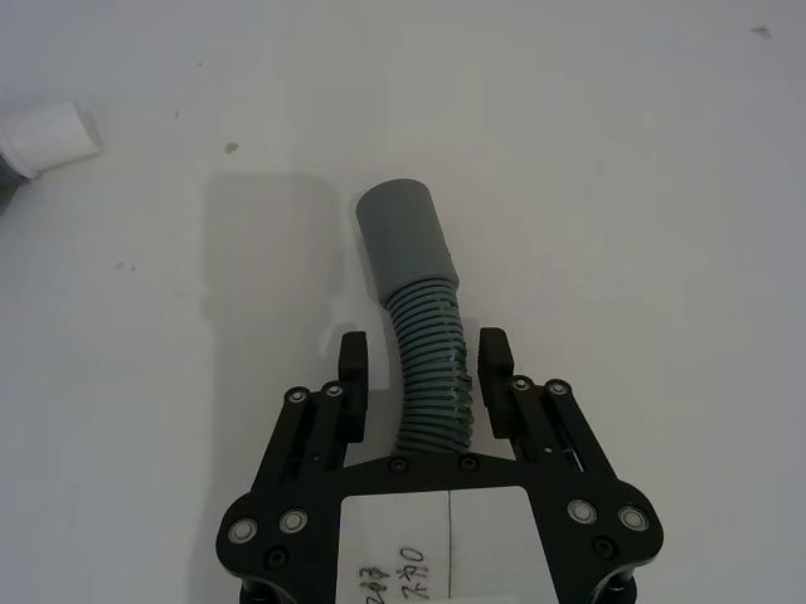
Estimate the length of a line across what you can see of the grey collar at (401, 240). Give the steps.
Physical size ~ 2.7 cm
Opposite edges: (365, 251), (441, 230)
Apparent size = sqrt((441 - 365)**2 + (251 - 230)**2) = 79 px
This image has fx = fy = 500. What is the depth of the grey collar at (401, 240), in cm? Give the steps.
Depth = focal length * physical size / apparent size = 500 * 2.7 / 79 = 17.1 cm
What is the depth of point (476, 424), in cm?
16.2
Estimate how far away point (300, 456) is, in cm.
13.3
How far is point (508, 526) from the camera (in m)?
0.101
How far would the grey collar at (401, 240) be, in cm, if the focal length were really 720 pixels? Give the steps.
Depth = focal length * physical size / apparent size = 720 * 2.7 / 79 = 24.6 cm
